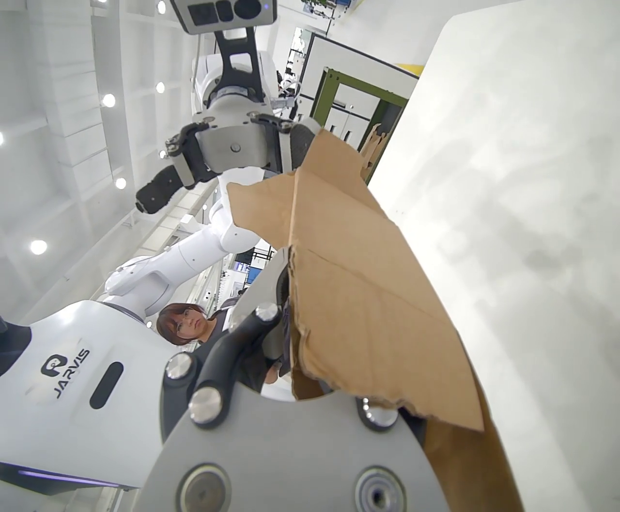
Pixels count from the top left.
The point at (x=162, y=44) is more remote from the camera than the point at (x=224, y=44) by 4.37 metres.
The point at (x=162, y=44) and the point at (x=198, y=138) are 6.63 metres apart.
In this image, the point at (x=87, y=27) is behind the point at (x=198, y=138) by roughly 2.97 metres.
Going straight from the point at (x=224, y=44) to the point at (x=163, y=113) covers 6.62 metres.
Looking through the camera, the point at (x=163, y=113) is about 5.26 metres away.
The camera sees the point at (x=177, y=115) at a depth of 5.69 metres.
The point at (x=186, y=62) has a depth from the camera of 5.40 metres.
